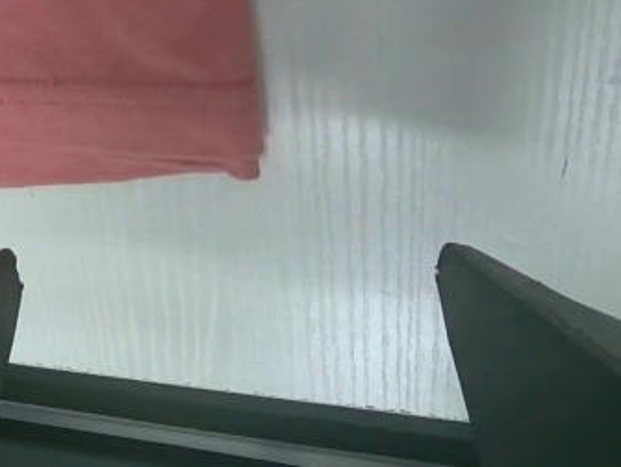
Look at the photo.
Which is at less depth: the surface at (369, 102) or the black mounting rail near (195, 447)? The surface at (369, 102).
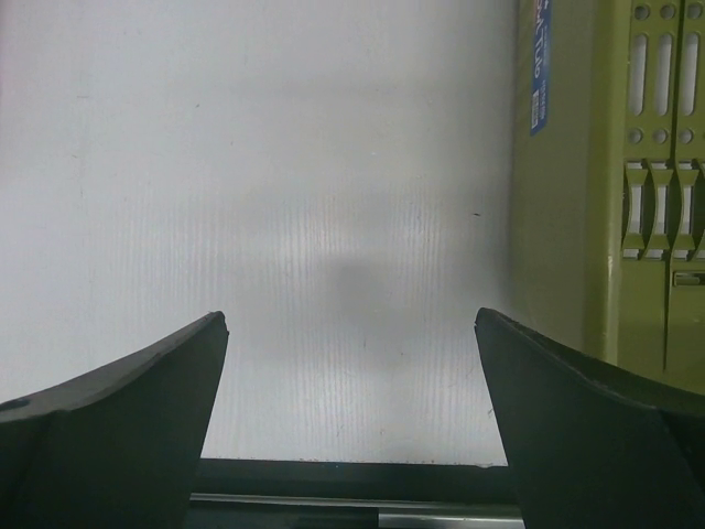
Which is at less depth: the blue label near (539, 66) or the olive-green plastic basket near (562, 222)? The olive-green plastic basket.
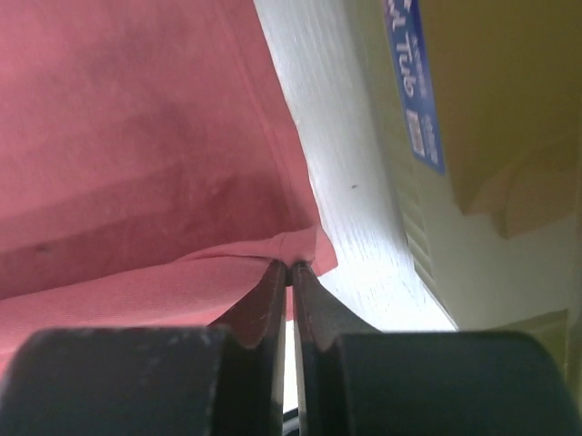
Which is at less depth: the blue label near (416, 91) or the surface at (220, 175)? The blue label near (416, 91).
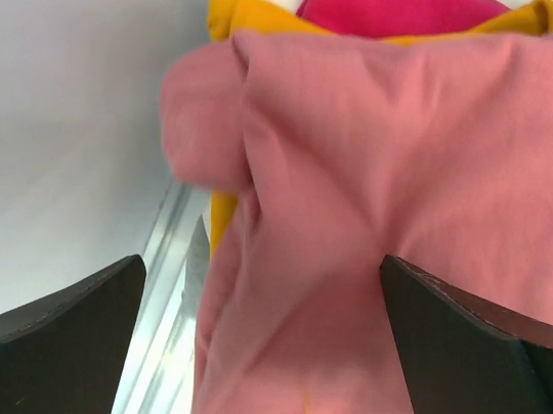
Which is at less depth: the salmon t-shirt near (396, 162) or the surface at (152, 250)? The salmon t-shirt near (396, 162).
